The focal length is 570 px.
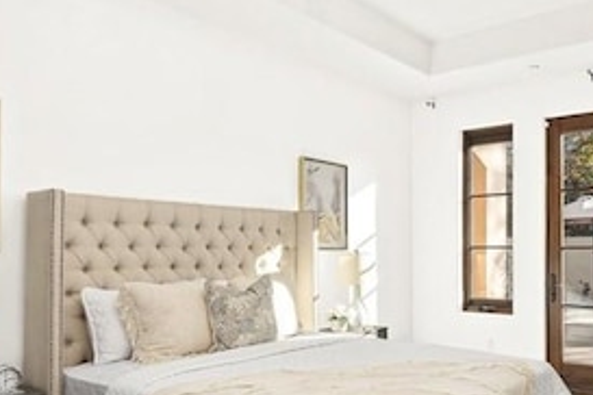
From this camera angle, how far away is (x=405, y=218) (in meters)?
5.37

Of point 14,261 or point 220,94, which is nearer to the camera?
point 14,261

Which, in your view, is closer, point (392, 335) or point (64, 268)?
point (64, 268)

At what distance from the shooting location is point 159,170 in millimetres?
3681

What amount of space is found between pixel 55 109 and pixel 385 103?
9.41 ft

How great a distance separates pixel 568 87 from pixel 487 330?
219 centimetres

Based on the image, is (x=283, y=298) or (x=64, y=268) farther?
(x=283, y=298)

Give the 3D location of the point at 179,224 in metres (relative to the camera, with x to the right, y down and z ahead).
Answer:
(-0.65, 0.18, 3.64)

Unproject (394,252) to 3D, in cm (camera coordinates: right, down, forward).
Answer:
(92, 52, 520)

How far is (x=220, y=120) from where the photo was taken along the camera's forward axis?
4.01 metres

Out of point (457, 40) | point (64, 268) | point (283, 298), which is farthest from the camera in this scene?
point (457, 40)

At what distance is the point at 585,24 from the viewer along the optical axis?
12.5 ft

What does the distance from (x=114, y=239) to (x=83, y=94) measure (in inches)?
30.8

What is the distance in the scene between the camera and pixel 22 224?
10.3 ft

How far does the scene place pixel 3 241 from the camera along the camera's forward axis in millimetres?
3077

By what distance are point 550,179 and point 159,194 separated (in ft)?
9.91

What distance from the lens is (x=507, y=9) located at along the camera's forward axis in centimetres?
405

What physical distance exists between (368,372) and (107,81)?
2.16 m

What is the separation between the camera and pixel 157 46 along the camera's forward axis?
372 centimetres

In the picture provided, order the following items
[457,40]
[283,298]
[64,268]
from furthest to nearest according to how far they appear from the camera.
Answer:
[457,40] → [283,298] → [64,268]

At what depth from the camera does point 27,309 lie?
309cm

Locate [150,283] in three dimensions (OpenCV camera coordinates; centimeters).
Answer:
(-76, 49, 336)

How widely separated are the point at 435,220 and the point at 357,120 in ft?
3.94
